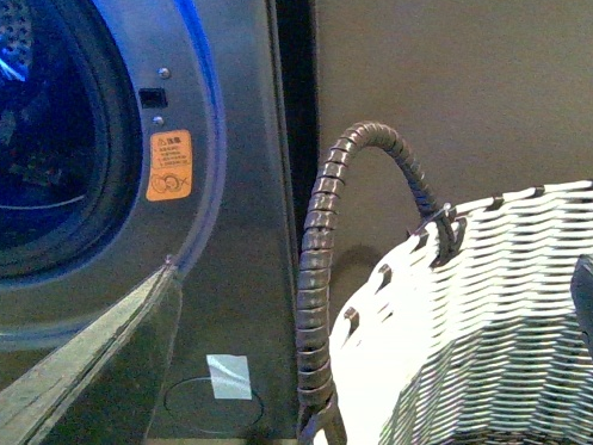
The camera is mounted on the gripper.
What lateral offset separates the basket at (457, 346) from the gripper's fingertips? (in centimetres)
8.8 centimetres to the right

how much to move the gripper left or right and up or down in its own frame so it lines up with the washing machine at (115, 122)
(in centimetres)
16.7 centimetres to the left, then 8.1 centimetres down

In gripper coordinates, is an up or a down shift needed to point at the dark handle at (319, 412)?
down

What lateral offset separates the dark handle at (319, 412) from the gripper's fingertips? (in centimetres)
1.0 centimetres to the left

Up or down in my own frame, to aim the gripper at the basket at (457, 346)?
down

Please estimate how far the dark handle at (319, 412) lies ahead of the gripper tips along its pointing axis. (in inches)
0.8 inches

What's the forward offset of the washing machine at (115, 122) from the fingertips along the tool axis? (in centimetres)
24.7 centimetres

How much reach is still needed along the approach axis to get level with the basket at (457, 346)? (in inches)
6.3 inches

